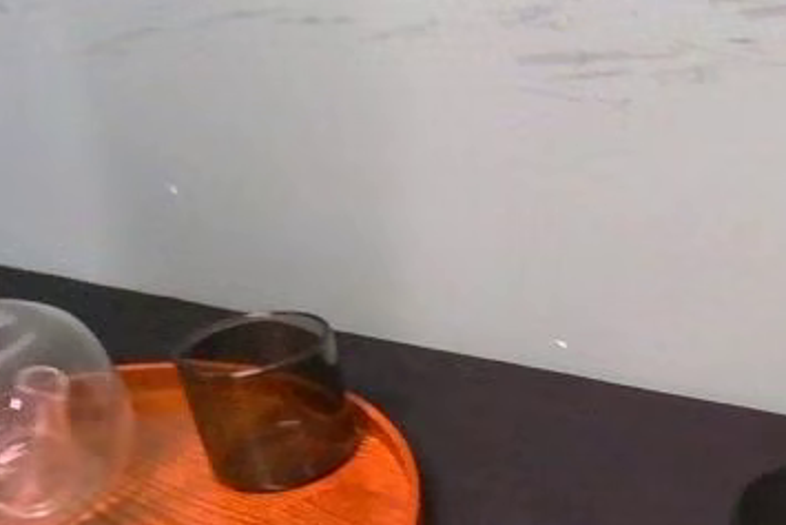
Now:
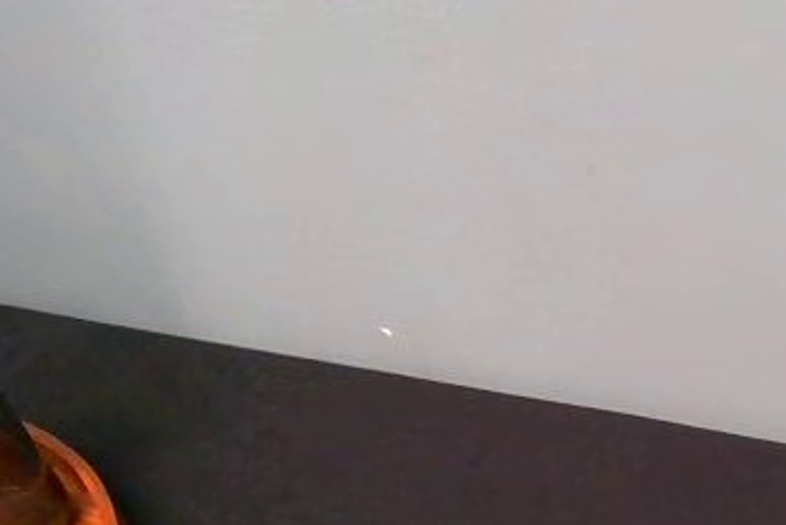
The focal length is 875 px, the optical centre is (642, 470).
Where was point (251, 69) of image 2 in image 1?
[505, 150]
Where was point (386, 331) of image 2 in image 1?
[561, 343]
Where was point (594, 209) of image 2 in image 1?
[738, 256]
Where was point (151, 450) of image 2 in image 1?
[393, 409]
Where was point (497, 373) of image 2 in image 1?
[646, 374]
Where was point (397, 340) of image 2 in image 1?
[568, 349]
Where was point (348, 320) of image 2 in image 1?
[536, 331]
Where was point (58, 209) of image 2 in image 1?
[322, 241]
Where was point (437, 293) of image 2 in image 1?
[611, 313]
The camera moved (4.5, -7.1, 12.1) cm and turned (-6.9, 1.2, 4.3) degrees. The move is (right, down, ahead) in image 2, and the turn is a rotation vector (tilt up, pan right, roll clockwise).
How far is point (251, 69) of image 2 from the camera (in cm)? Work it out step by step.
Match in image 1: (505, 150)
Lens distortion: small
Corrected for the turn = (505, 150) rotated by (6.9, -1.2, -4.3) degrees = (449, 36)
Shift in x = 449 - 251 = 198 px
Pixels from centre = 449 - 642 = -193 px
Depth = (focal length * move right - pixels from centre * move ahead) / shift = (875 * 4.5 - (-193) * 12.1) / 198 = (3937.5 - (-2335.3)) / 198 = 6272.8 / 198 = 31.7 cm
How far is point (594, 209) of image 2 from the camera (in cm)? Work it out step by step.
Match in image 1: (738, 256)
Lens distortion: small
Corrected for the turn = (738, 256) rotated by (6.9, -1.2, -4.3) degrees = (702, 135)
Shift in x = 702 - 594 = 108 px
Pixels from centre = 702 - 642 = 60 px
Depth = (focal length * move right - pixels from centre * move ahead) / shift = (875 * 4.5 - 60 * 12.1) / 108 = (3937.5 - 726) / 108 = 3211.5 / 108 = 29.7 cm
